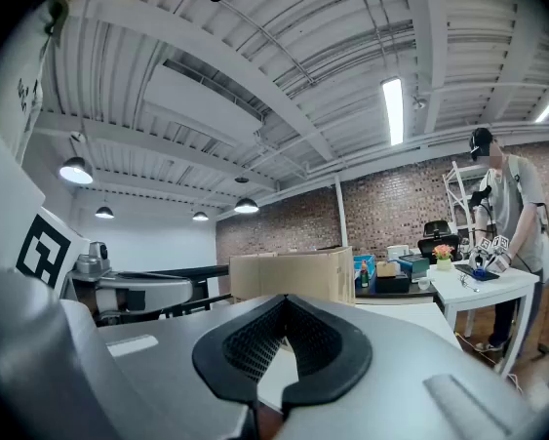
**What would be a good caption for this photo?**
A wide-angle gripper view of a workshop with a brick wall, hanging lamps and a person working at a table.

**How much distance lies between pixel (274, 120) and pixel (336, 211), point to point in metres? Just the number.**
2.21

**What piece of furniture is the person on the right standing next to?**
The person is standing next to a white table.

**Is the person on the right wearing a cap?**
Yes, a dark cap.

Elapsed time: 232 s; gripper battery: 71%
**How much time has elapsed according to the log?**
The elapsed time is 232 seconds.

